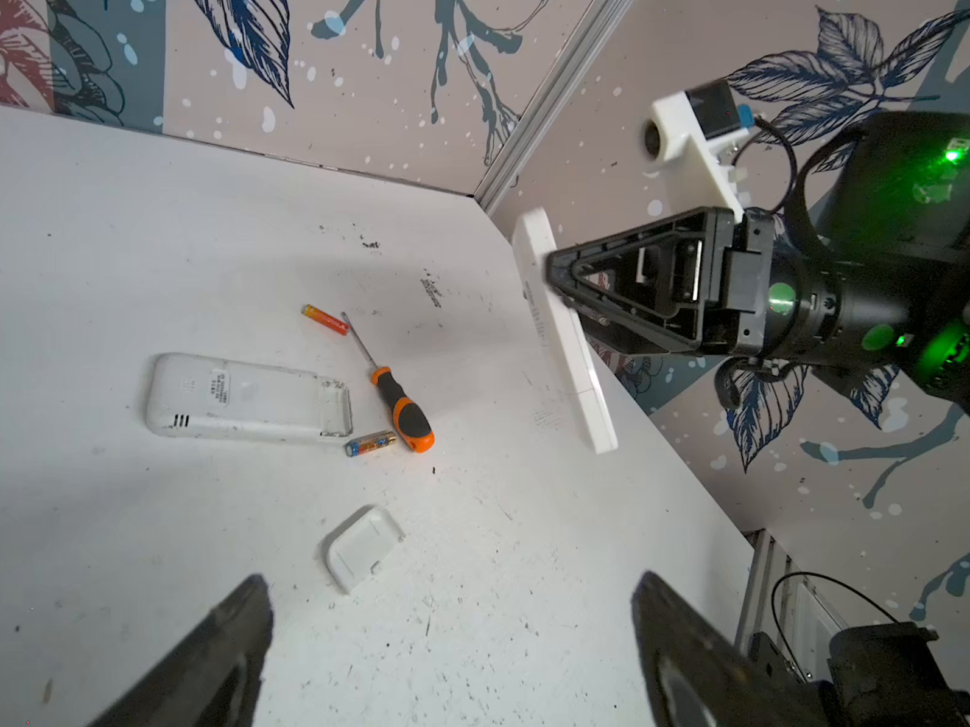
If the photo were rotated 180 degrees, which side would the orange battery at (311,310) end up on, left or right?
Right.
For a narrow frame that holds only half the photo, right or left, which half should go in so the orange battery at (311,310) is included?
Left.
